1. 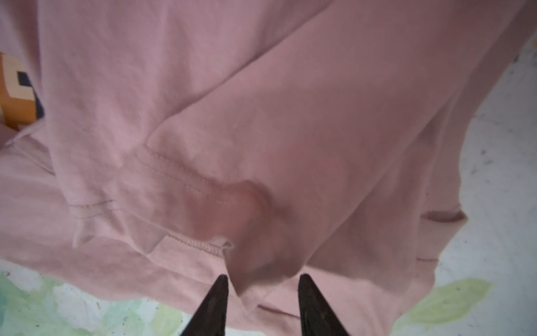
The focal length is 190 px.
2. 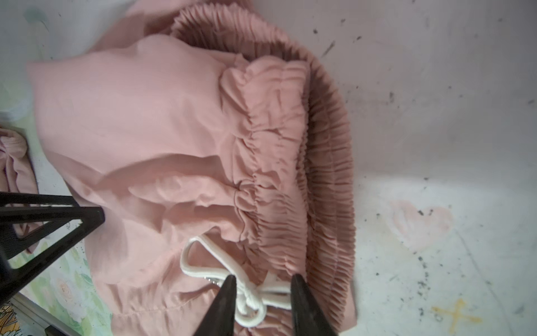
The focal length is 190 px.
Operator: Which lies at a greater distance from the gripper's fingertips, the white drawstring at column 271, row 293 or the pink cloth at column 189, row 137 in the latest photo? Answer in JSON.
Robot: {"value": "pink cloth"}
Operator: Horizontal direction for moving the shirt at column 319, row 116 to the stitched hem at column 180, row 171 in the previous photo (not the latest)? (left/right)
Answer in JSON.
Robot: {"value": "left"}
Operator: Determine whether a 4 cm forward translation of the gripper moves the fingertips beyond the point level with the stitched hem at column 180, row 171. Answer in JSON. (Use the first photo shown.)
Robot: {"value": true}
